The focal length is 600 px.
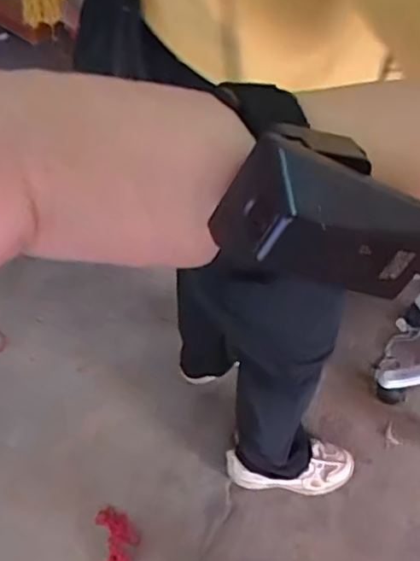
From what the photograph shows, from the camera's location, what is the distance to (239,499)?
1160 mm

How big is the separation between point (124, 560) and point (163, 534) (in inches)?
3.10

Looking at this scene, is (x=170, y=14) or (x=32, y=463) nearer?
(x=170, y=14)

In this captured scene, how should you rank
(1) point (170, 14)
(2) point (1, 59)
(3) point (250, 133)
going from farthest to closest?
(2) point (1, 59) → (1) point (170, 14) → (3) point (250, 133)

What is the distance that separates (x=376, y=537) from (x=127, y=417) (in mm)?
522

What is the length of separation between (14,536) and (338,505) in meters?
0.596

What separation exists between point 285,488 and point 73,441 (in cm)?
41.6

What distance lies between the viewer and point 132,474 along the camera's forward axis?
45.05 inches

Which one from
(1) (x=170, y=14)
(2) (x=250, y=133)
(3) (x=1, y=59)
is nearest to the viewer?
(2) (x=250, y=133)

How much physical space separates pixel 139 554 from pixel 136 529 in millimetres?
41

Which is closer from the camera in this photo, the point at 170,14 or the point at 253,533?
the point at 170,14

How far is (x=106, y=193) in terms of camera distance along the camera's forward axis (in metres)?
0.175

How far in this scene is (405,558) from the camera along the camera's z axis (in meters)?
1.114

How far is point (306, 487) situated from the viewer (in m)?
1.141

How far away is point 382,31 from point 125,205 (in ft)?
0.968

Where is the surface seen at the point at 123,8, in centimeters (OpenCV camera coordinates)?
(-7.0, -21.8, 47.0)

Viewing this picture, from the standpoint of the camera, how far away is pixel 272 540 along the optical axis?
1.119m

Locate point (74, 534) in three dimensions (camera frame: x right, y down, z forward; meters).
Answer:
(-0.240, 0.451, 1.084)

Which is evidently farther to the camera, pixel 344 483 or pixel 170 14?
pixel 344 483

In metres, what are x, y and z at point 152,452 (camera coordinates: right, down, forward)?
(-0.111, 0.329, 1.165)

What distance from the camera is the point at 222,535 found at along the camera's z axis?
1.109 metres

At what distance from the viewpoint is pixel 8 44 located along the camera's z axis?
1.770 metres

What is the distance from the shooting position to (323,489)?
1.150m
